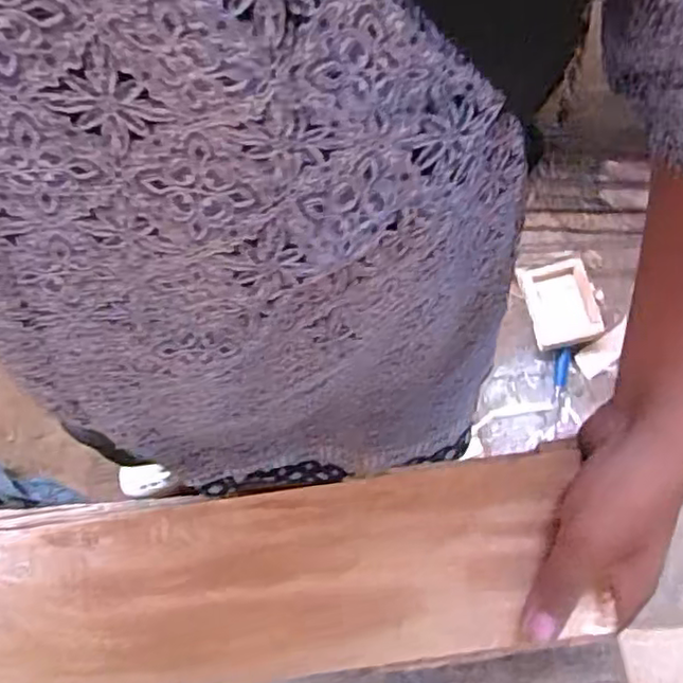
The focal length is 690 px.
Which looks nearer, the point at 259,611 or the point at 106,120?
the point at 106,120

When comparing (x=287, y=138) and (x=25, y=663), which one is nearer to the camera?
(x=287, y=138)

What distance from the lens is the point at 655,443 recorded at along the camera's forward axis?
328mm

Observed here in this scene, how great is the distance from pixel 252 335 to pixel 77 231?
3.28 inches

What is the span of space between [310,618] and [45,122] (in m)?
0.271

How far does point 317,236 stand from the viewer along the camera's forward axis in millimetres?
222

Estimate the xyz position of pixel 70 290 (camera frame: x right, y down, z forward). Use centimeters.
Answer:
(-9.9, -1.9, 26.9)

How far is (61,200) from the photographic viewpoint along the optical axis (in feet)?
0.754

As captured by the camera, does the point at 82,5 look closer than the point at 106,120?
Yes

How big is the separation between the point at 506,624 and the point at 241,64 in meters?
0.304

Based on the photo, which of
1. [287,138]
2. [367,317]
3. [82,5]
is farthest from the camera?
[367,317]

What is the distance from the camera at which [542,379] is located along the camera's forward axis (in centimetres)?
131.3

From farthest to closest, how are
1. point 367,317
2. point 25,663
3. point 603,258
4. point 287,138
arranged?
point 603,258
point 25,663
point 367,317
point 287,138

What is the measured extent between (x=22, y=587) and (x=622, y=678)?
1.530 ft

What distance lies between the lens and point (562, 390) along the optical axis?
1.295 metres

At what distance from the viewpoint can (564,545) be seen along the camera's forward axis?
1.125ft

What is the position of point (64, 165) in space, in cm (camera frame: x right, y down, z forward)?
(-8.1, -5.2, 21.6)

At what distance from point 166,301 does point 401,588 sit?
20.3 cm

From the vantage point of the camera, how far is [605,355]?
4.328 feet

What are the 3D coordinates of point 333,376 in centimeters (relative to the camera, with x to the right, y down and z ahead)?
(-0.3, 1.8, 35.2)

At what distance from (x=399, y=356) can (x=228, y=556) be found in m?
0.144

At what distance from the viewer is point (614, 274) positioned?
4.398 ft

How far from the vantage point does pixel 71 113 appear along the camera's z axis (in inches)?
7.94
